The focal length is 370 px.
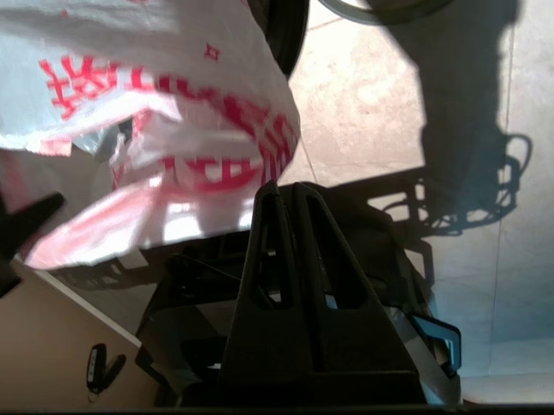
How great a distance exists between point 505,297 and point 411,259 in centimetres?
27.1

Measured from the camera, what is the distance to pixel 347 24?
491 millimetres

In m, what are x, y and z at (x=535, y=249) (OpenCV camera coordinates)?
(0.521, 0.085, 0.768)

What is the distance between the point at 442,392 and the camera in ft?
2.123

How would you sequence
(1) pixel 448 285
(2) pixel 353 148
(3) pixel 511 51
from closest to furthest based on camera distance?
(3) pixel 511 51 < (2) pixel 353 148 < (1) pixel 448 285

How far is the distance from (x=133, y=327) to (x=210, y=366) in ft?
1.668

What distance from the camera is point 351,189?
68.7cm

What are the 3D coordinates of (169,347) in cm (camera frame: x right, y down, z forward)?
(-18.4, 23.8, 62.1)

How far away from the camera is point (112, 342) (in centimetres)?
107.8

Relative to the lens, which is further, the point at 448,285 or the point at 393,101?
the point at 448,285

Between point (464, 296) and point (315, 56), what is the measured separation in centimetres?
68.1

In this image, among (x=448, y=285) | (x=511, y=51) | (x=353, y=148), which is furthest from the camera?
(x=448, y=285)

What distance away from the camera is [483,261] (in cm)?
80.0

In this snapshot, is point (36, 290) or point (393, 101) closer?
point (393, 101)

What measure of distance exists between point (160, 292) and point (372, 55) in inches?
18.38

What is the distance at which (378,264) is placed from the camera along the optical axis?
2.021 ft

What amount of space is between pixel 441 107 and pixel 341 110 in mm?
148

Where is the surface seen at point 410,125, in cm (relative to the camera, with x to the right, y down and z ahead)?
(20.8, -12.8, 59.1)

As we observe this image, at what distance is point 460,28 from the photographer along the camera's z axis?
489 mm

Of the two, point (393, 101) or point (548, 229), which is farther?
point (548, 229)

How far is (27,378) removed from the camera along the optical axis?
828 millimetres

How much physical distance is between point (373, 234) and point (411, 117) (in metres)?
0.228

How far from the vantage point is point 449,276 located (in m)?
0.843
